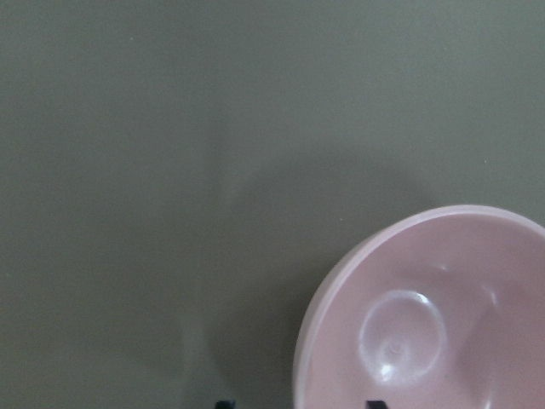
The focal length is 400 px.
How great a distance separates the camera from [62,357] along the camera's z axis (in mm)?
170

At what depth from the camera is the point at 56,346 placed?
17.0 centimetres

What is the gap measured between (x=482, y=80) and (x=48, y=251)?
0.773 ft

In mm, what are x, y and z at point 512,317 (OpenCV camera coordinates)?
(113, 53, 186)

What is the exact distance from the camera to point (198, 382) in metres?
0.180

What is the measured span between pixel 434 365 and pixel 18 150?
218mm

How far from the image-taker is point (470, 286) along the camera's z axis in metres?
0.189

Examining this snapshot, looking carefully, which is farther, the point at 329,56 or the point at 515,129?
the point at 515,129

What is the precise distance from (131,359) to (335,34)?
18.4 cm

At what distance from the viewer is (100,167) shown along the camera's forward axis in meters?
0.177

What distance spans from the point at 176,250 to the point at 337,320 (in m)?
0.081

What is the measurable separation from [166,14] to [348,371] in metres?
0.188

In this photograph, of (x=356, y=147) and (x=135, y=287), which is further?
(x=356, y=147)

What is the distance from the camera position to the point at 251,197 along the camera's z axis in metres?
0.189

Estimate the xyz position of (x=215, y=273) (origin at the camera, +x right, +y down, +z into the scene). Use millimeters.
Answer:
(-26, 31, 184)

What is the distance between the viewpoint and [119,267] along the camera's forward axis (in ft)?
0.578

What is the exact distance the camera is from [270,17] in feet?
0.640

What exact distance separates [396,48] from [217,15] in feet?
0.308

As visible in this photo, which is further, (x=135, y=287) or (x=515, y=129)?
(x=515, y=129)

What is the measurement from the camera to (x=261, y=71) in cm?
19.3

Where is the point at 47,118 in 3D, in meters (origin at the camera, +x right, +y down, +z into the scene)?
(-0.099, -0.039, 0.173)
